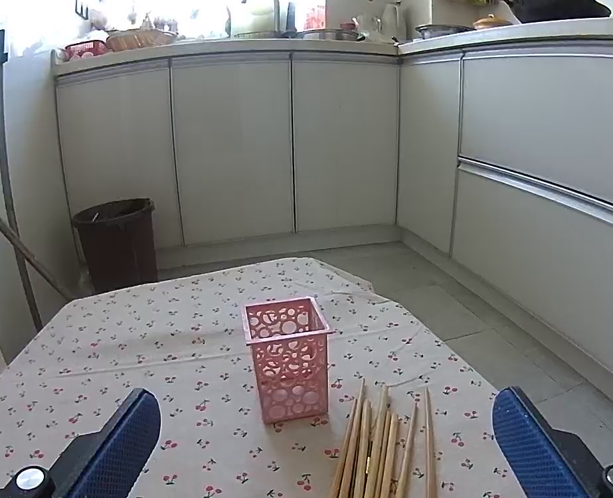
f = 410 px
Query: Does point (321, 233) lie beyond 0.76 m of the camera?
Result: yes
Query: what depth is point (421, 72) at
[m]
Result: 1.25 m, roughly.
Query: Camera distance of point (525, 319), in m?
Result: 0.96 m.
